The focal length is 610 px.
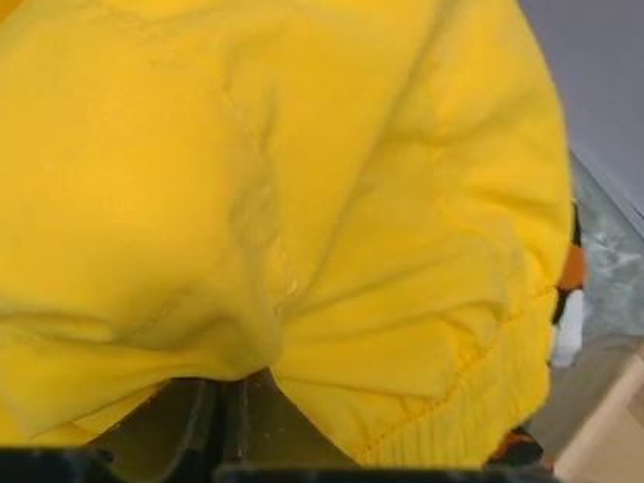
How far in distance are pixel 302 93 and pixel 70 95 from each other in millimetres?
49

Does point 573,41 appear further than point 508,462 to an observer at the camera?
Yes

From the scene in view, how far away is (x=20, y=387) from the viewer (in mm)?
112

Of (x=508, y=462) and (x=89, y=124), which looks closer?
(x=89, y=124)

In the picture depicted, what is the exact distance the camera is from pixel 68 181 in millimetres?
106

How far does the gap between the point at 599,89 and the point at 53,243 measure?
385 mm

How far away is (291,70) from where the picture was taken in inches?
5.21

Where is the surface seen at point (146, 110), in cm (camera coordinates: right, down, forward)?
(-3.3, -2.5, 11.3)

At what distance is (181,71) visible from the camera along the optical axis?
0.119 m

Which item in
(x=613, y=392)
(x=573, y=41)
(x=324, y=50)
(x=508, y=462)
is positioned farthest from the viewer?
(x=573, y=41)

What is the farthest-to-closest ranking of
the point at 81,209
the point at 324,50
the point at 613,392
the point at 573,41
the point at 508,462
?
1. the point at 573,41
2. the point at 613,392
3. the point at 508,462
4. the point at 324,50
5. the point at 81,209

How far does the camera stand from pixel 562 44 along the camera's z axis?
15.60 inches

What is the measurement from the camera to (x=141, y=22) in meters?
0.119

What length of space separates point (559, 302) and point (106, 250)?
9.19 inches

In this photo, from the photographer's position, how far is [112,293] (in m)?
0.104

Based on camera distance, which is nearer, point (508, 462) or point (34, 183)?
point (34, 183)

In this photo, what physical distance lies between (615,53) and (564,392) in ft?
0.671

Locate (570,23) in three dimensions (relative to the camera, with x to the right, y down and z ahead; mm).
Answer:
(147, -129, 383)

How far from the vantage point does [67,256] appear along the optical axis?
103 millimetres

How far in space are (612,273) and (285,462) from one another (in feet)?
1.381

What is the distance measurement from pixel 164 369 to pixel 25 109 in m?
0.056

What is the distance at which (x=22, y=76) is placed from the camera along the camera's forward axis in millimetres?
111

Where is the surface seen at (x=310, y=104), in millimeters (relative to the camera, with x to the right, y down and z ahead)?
(-3, -30, 136)
